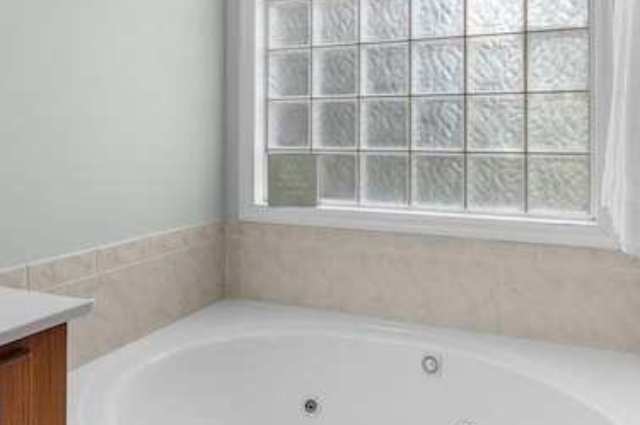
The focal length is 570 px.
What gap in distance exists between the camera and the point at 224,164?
2.21 meters

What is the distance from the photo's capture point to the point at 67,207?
5.31 ft

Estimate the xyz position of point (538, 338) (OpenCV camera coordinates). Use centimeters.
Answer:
(68, 39, 178)

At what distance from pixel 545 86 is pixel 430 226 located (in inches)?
22.8

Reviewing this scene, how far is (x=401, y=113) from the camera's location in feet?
6.42

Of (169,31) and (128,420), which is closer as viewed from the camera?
(128,420)

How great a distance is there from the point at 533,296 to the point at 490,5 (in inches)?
36.9

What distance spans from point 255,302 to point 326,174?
56 centimetres

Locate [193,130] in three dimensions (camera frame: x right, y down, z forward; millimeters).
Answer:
(-441, -294, 2044)

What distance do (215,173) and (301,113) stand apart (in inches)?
15.3

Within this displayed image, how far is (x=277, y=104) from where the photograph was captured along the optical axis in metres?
2.19

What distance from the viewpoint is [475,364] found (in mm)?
1722

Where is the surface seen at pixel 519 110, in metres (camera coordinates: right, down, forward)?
(0.64, -0.33, 1.77)

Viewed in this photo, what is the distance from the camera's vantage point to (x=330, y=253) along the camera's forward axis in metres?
2.07

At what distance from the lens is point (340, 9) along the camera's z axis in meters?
2.03

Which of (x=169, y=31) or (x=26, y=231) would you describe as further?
(x=169, y=31)

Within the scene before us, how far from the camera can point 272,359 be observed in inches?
77.5

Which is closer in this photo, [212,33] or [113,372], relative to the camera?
[113,372]

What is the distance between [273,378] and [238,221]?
59 cm

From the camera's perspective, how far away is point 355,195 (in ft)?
6.80

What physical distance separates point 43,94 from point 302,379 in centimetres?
117
